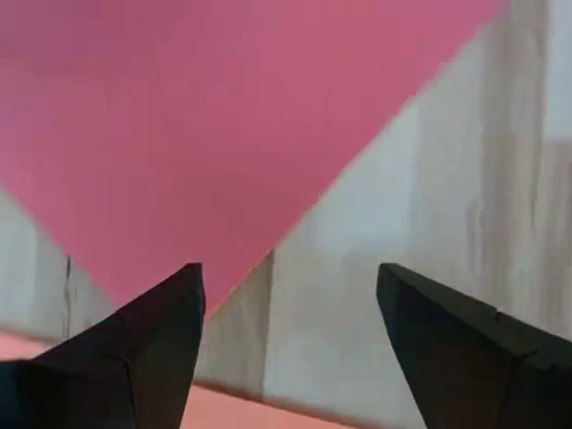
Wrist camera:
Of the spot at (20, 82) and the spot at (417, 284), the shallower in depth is the spot at (417, 284).
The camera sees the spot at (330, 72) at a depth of 136 millimetres.
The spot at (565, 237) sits 138 millimetres from the camera.
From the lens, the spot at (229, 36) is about 136 millimetres away.
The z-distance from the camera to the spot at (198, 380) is 131 millimetres.
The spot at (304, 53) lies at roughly 136 millimetres from the camera.
